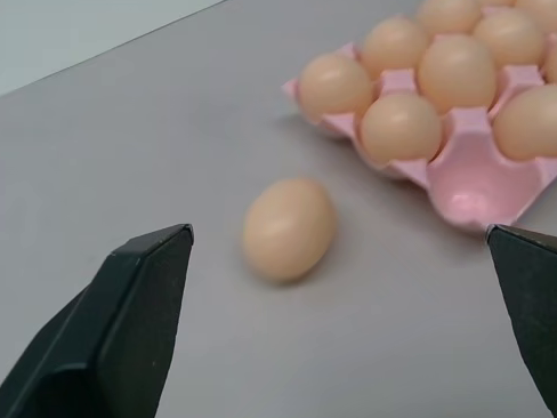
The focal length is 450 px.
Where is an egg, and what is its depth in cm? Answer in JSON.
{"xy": [289, 231], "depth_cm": 17.7}
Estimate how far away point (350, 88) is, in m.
0.220
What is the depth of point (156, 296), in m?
0.077
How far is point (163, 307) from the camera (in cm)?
8.1
